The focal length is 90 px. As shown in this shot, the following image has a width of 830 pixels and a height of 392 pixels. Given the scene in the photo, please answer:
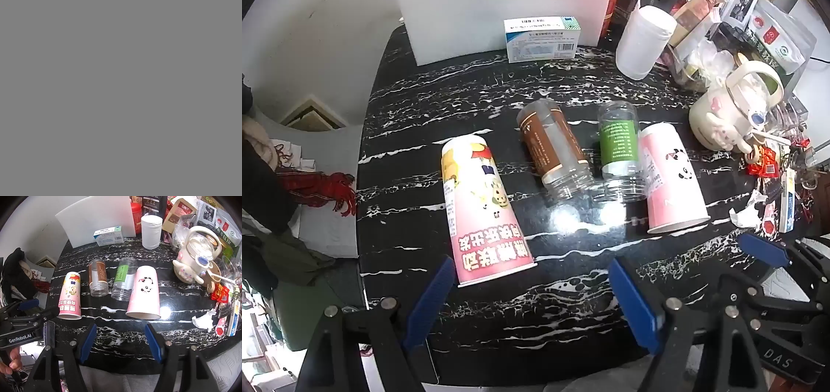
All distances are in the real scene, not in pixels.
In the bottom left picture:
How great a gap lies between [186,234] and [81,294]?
0.426 metres

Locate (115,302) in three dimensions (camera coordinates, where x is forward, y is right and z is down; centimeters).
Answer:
(30.1, -1.4, 0.9)

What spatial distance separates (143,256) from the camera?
32.5 centimetres

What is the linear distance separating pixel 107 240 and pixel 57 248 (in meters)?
0.656

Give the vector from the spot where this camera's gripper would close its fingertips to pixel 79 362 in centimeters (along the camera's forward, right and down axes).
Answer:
(-7.0, -3.5, 1.6)

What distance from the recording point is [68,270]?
1.291ft

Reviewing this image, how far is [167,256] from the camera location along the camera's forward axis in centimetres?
30.6

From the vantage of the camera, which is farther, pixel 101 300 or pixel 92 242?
pixel 92 242

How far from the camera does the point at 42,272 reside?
72.7 cm

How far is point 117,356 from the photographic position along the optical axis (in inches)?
10.10

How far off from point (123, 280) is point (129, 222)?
272 mm

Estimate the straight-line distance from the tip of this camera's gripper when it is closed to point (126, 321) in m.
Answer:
0.154

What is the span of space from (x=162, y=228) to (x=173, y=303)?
0.302 meters

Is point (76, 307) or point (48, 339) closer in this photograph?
point (76, 307)

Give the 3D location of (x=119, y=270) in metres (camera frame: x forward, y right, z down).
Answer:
(0.264, -0.003, -0.089)

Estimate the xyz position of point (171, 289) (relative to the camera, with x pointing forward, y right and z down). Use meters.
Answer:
(0.273, 0.169, -0.034)

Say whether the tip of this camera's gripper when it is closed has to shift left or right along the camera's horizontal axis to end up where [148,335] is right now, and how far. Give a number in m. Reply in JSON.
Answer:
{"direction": "right", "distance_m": 0.031}

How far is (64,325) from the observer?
321 mm

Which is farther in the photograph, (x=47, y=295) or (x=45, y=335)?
(x=47, y=295)

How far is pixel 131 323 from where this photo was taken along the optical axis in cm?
27.5

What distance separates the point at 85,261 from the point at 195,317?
1.614 ft

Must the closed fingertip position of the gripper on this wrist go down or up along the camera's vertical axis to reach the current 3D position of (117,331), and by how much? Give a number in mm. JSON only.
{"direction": "down", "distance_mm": 63}

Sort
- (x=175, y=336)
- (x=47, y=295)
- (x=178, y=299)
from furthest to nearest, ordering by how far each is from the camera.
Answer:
(x=47, y=295) → (x=178, y=299) → (x=175, y=336)

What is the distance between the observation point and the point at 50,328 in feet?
1.072

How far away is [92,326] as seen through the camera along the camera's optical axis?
103 millimetres

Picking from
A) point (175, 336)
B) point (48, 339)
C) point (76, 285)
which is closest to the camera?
point (175, 336)

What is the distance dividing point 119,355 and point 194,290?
13.49 inches
